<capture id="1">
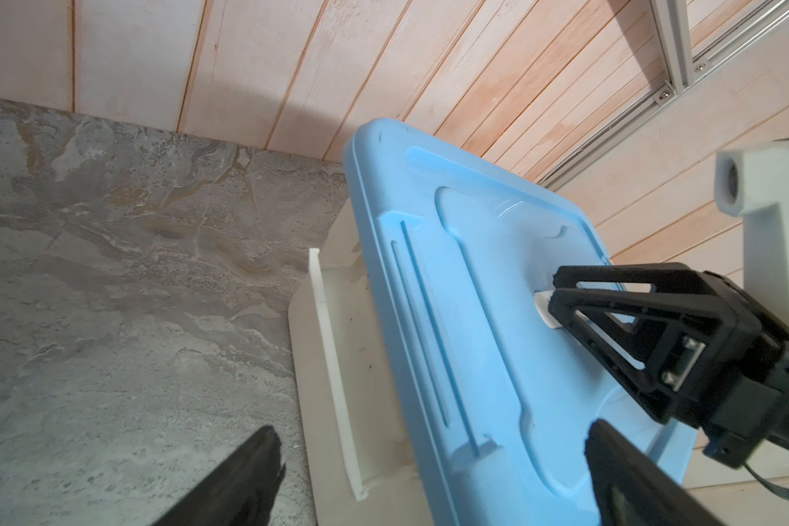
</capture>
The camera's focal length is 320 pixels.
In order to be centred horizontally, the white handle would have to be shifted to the left.
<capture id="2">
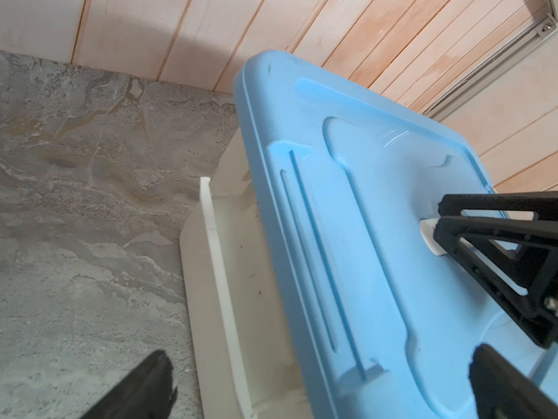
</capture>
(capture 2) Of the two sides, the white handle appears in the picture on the right.
